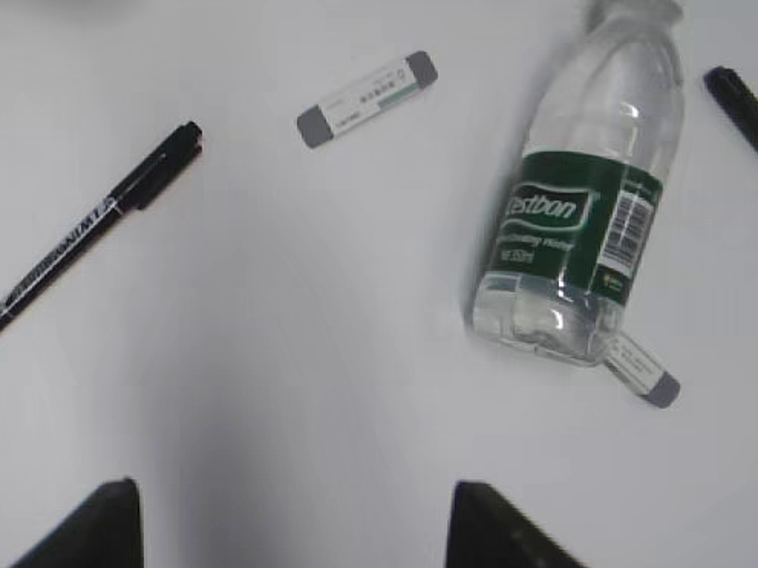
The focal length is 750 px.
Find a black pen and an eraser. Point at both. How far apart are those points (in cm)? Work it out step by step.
Black pen: at (78, 242), depth ≈ 32.1 cm
Eraser: at (368, 100), depth ≈ 33.5 cm
Gap across the image ≈ 14.1 cm
Depth gap = 33.5 - 32.1 = 1.4 cm
Total distance = √(gap across the image² + depth gap²) = √(14.1² + 1.4²) = 14.2 cm
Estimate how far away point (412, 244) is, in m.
0.352
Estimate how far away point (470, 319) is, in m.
0.358
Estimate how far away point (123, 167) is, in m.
0.329
